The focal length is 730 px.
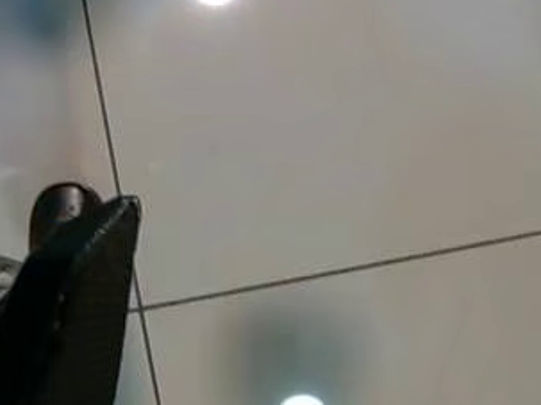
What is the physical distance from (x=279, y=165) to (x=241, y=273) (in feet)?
0.343

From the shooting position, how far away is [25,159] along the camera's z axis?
0.643 m

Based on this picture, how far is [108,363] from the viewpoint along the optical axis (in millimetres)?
99

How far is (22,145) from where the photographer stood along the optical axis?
25.23 inches

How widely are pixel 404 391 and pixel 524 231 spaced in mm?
189

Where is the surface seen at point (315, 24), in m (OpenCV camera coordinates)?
(0.040, -0.163, 0.648)

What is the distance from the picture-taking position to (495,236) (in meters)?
0.691

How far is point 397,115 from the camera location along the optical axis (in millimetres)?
666

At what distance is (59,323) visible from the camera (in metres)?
0.082

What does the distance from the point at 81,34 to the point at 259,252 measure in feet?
0.823

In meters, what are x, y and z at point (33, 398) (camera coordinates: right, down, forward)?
(-0.023, 0.019, 0.075)

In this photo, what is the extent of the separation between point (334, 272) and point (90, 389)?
59.6 centimetres

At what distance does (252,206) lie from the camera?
2.179ft

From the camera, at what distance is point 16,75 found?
634 mm

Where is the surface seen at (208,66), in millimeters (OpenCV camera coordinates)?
(-56, -122, 644)

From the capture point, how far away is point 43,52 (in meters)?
0.633

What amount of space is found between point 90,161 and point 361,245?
0.842 ft

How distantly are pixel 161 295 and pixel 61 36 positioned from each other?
246 mm
